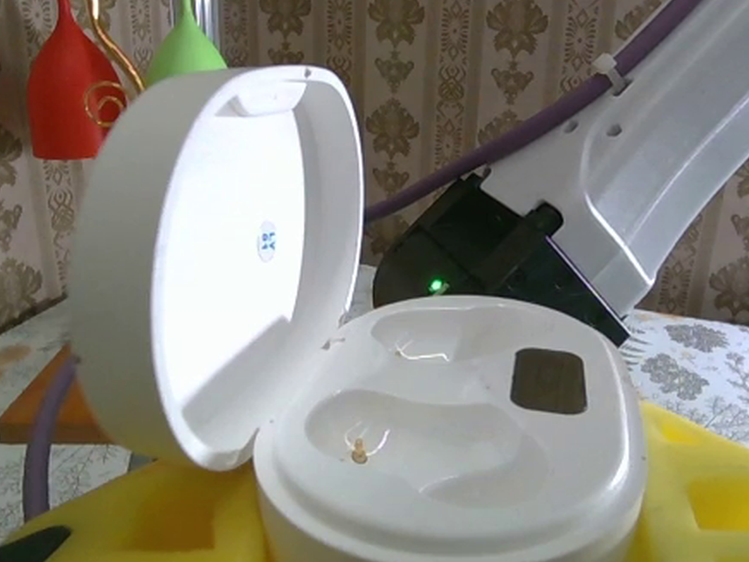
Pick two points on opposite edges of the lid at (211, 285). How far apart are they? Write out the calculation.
Physical size ≈ 3.7 cm
Opposite edges: (190, 459), (238, 71)
Size in the image = sqrt((238 - 190)^2 + (459 - 71)^2) = 391 px
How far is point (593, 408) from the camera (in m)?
0.072
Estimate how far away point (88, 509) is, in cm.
6.5
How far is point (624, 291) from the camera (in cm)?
22.6
